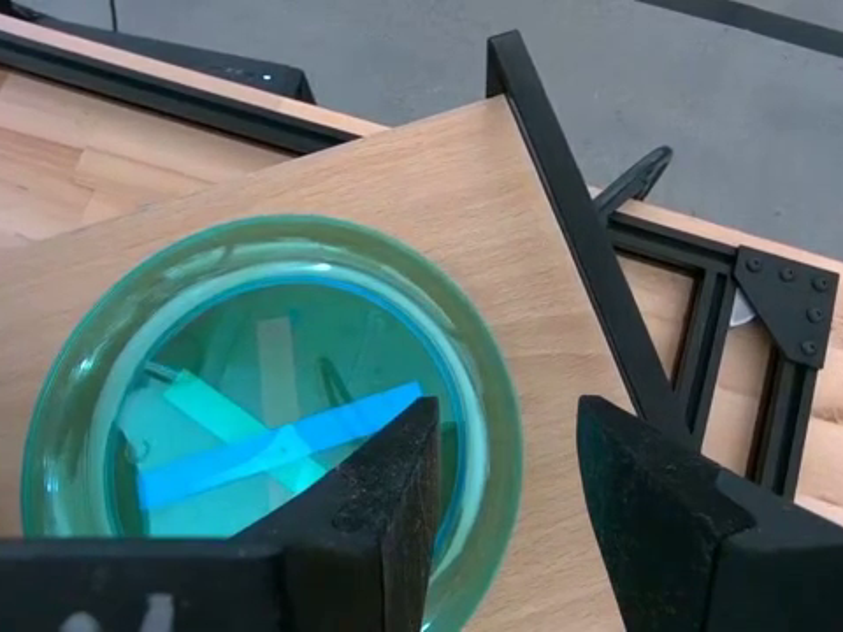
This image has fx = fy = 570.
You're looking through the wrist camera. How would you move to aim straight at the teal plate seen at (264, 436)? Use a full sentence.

To face the teal plate seen at (264, 436) head-on, the hand should translate 7.9 cm to the left and 5.0 cm down.

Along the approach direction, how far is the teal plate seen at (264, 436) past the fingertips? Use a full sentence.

Only counting the approach direction, the teal plate seen at (264, 436) is forward of the fingertip plane by 7.3 cm.

